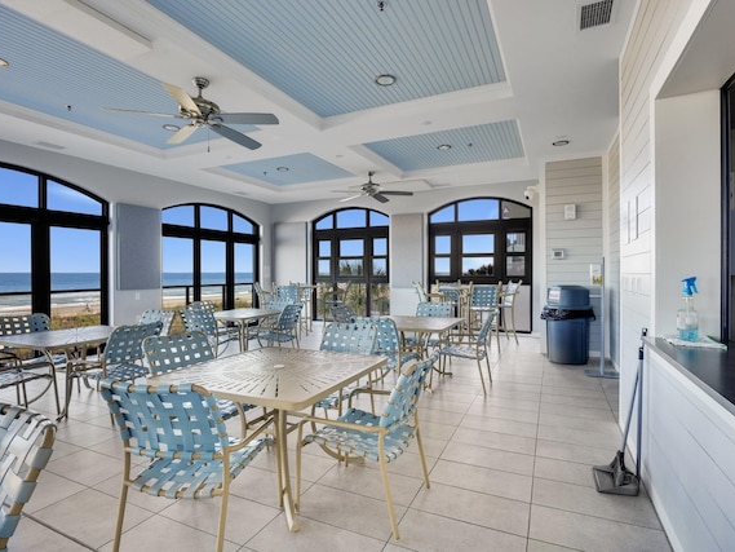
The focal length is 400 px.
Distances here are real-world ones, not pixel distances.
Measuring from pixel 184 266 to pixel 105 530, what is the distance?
692 cm

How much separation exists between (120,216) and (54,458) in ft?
16.5

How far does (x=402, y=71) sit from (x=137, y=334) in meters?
3.54

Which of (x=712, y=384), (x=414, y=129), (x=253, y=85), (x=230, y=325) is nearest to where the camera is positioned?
(x=712, y=384)

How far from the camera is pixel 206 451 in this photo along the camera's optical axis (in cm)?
175

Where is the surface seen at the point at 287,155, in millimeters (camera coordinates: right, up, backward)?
(-1295, 1949, -6511)

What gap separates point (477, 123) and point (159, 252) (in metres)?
6.16

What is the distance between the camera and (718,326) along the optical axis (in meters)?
2.05

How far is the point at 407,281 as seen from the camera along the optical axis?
29.8ft

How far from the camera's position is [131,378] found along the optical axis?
12.6ft

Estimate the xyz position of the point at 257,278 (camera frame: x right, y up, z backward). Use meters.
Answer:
(-2.86, -0.07, -10.49)

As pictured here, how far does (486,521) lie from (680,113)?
245 centimetres

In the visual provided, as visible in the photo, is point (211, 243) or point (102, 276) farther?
point (211, 243)

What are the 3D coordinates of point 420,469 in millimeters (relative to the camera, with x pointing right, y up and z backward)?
(356, -1299, -2668)

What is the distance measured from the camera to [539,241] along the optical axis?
309 inches

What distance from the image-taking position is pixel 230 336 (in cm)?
726

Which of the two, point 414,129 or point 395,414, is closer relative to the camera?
point 395,414

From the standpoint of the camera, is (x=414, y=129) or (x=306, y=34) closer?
(x=306, y=34)

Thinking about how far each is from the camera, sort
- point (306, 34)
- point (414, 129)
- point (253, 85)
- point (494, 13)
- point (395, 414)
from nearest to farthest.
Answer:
point (395, 414), point (494, 13), point (306, 34), point (253, 85), point (414, 129)

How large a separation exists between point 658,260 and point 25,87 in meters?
5.85

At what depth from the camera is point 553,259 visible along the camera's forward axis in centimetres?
606

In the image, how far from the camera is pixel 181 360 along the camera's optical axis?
2787 millimetres

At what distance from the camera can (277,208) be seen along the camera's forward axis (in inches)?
421
